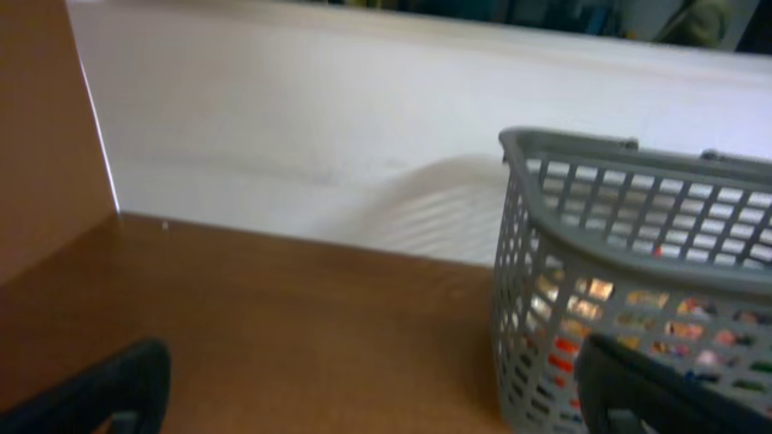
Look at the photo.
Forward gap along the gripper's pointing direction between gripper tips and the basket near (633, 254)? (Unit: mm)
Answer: 145 mm
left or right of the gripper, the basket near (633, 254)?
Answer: Right
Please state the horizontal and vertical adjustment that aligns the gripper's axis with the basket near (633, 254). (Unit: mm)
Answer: Right: 160 mm, down: 60 mm
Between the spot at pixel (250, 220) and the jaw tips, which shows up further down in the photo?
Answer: The jaw tips
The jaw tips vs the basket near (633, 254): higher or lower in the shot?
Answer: Lower
